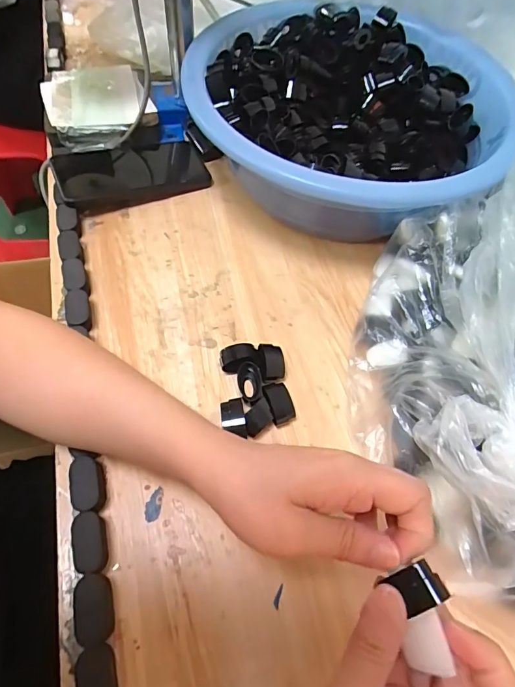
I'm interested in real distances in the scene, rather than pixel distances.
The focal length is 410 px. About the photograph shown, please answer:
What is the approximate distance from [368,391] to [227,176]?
0.327 m

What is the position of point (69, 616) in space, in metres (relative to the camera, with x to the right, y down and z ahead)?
(-0.117, 0.170, 0.262)

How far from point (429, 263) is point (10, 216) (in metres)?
1.446

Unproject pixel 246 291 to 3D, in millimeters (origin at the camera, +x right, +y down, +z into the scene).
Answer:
(-11, -53, 407)

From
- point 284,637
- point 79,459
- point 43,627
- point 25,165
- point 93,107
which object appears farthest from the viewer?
point 25,165

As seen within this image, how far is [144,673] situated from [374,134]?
539mm

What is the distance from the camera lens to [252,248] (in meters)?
0.436

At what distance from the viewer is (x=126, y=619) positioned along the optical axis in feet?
0.874

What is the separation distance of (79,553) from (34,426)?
86 mm

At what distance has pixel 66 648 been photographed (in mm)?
257

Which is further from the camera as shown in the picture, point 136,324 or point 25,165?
point 25,165

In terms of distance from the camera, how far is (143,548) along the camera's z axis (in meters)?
0.286

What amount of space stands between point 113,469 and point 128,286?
174 mm

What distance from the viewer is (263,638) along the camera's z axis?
266 mm

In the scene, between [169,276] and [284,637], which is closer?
[284,637]

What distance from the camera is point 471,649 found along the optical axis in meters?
0.174

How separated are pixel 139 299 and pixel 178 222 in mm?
108

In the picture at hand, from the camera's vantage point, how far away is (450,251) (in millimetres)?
355

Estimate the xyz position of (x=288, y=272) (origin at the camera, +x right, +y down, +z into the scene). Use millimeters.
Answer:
(32, -74, 422)

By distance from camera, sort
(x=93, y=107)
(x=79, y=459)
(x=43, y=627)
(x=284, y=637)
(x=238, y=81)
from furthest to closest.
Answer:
(x=93, y=107), (x=238, y=81), (x=43, y=627), (x=79, y=459), (x=284, y=637)

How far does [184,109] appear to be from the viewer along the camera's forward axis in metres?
0.515

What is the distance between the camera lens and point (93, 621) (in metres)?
0.251

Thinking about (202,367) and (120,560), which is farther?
(202,367)
